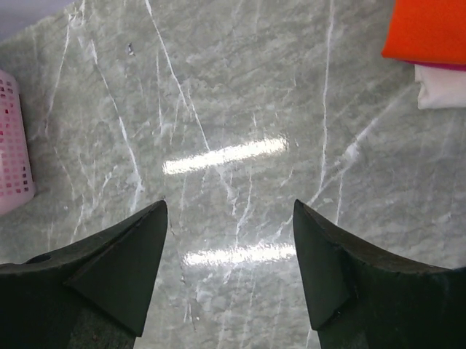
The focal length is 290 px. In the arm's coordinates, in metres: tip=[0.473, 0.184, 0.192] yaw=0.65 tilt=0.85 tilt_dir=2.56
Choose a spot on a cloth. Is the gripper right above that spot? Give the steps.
Cloth: at (442, 85)
Spot straight below the gripper: (292, 176)
Gap right in the picture ≈ 0.127 m
Gap up in the picture ≈ 0.083 m
Picture right, in the arm's axes = (cos(yaw), sin(yaw)) = (cos(0.65), sin(0.65)) = (0.796, 0.605)
Picture up, in the arm's axes = (-sin(yaw), cos(yaw)) = (-0.605, 0.796)
Move = gap right × picture right + gap up × picture up = 0.127 × (0.796, 0.605) + 0.083 × (-0.605, 0.796) = (0.051, 0.143) m
New position = tip + move = (0.473, 0.184) + (0.051, 0.143) = (0.524, 0.327) m
Length of the move = √(0.051² + 0.143²) = 0.152 m
Lined up (within 0.02 m)? 0.152 ≥ 0.02, so no
